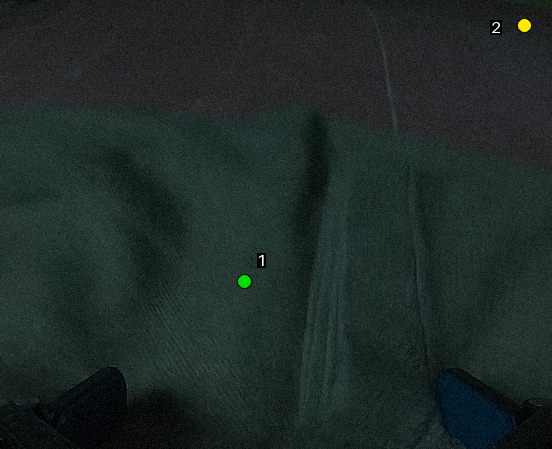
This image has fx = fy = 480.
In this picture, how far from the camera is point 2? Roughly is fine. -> 79 centimetres
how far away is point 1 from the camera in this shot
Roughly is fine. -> 19 centimetres
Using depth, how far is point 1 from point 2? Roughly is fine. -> 89 centimetres
